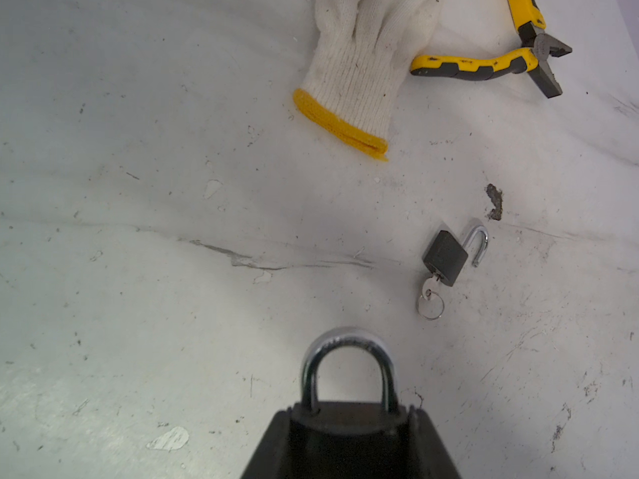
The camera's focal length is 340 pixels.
The distance from the camera to the surface at x=29, y=449 is 6.6 inches.
Of the surface at x=192, y=237 and the surface at x=514, y=66, the one in front from the camera's view is the surface at x=192, y=237.
From the viewpoint of this photo, the surface at x=10, y=138 is 6.3 inches away.
The surface at x=142, y=428 lies at roughly 7.3 inches from the camera.
